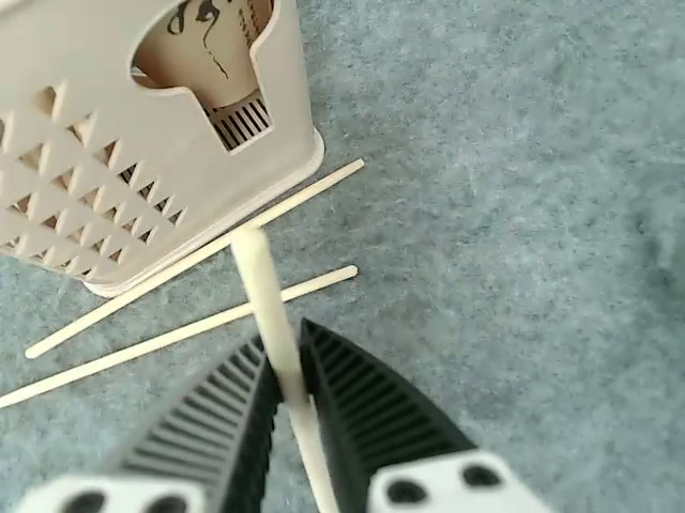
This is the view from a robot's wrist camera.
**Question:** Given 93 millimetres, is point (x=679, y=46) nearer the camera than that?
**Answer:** Nope

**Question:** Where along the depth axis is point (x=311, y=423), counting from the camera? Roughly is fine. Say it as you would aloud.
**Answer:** One hundred twenty-seven millimetres

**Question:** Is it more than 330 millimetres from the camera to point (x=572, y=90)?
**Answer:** Nope

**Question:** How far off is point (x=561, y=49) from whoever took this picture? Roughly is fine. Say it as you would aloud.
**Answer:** Two hundred twenty-seven millimetres

